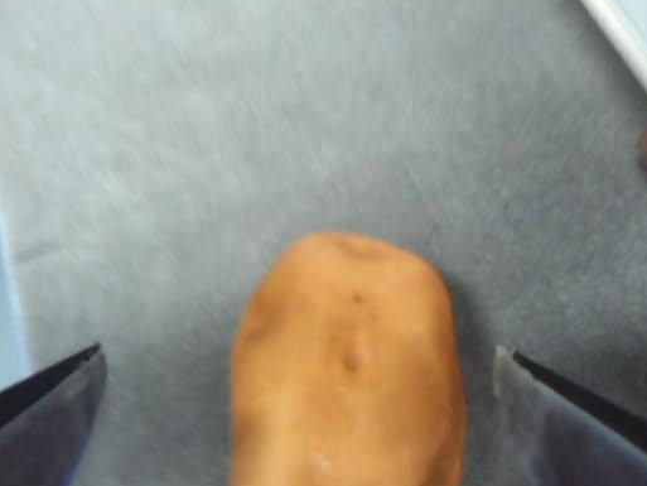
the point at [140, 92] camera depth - 21.9 centimeters
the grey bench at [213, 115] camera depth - 21.2 centimeters
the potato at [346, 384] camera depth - 12.5 centimeters
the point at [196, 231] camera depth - 19.9 centimeters
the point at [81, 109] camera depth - 22.0 centimeters
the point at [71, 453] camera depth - 11.0 centimeters
